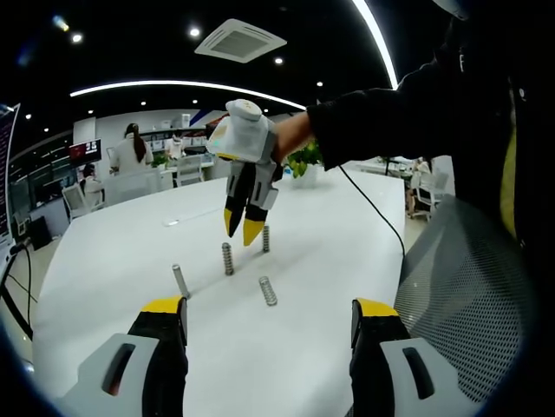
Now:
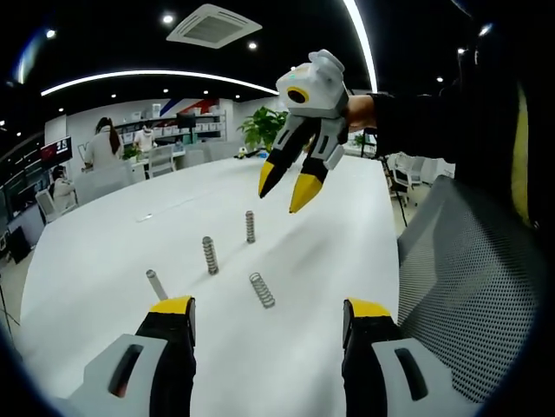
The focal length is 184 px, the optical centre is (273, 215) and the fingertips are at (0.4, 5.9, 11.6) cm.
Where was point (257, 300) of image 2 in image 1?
[262, 299]
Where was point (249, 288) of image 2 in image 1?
[257, 289]
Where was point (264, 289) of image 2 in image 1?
[270, 291]
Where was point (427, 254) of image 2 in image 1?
[430, 268]
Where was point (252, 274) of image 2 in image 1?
[262, 278]
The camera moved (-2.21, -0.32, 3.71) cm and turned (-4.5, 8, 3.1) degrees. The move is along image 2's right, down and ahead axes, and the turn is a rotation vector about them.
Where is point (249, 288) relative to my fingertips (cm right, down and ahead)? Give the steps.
In image 1: (257, 289)
Lens distortion: too large to triangulate
Estimated depth ≈ 22.7 cm
Right of the camera ≈ -3.2 cm
Down from the camera ≈ 9.7 cm
Offset = (right, down, depth) - fingertips = (-3.2, 9.7, 22.7) - (0.4, 5.9, 11.6) = (-3.6, 3.8, 11.1) cm
Between the fingers? no
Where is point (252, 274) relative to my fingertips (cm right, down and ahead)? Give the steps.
In image 1: (262, 278)
Lens distortion: too large to triangulate
Estimated depth ≈ 24.0 cm
Right of the camera ≈ -2.8 cm
Down from the camera ≈ 8.1 cm
Offset = (right, down, depth) - fingertips = (-2.8, 8.1, 24.0) - (0.4, 5.9, 11.6) = (-3.2, 2.2, 12.4) cm
Between the fingers? no
